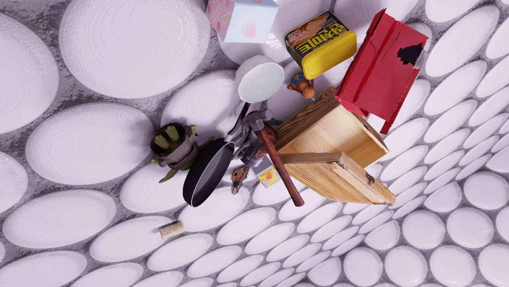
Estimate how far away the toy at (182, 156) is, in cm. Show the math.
Edges: (197, 134), (158, 182)
Real span parallel to the image plane: about 15.1 cm
Span in the image = sqrt((197 - 158)^2 + (182 - 134)^2) = 62 px
Focal length: about 360 px
Distance from the camera = focal length * real span / span in the image = 360 * 15.1 / 62 = 87.7 cm
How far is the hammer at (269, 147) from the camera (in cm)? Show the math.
Edges: (262, 109), (297, 206)
Real span parallel to the image plane: about 27.0 cm
Span in the image = sqrt((297 - 262)^2 + (206 - 109)^2) = 103 px
Distance from the camera = focal length * real span / span in the image = 360 * 27.0 / 103 = 94.4 cm
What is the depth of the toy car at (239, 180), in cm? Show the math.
Edges: (248, 166), (231, 193)
Real span parallel to the image plane: about 10.1 cm
Span in the image = sqrt((248 - 231)^2 + (193 - 166)^2) = 32 px
Distance from the camera = focal length * real span / span in the image = 360 * 10.1 / 32 = 113.6 cm
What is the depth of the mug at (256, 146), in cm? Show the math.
Edges: (270, 125), (244, 163)
Real span parallel to the image plane: about 13.2 cm
Span in the image = sqrt((270 - 244)^2 + (163 - 125)^2) = 46 px
Distance from the camera = focal length * real span / span in the image = 360 * 13.2 / 46 = 103.3 cm
